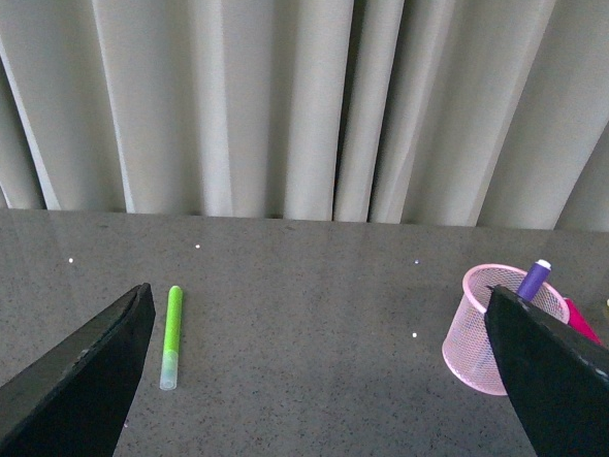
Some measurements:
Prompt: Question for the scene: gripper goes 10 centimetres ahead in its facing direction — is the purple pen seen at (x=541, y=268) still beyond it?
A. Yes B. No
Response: A

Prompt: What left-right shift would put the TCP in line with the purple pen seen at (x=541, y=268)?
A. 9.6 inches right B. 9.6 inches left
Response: A

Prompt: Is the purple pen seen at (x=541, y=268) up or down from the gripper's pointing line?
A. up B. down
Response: B

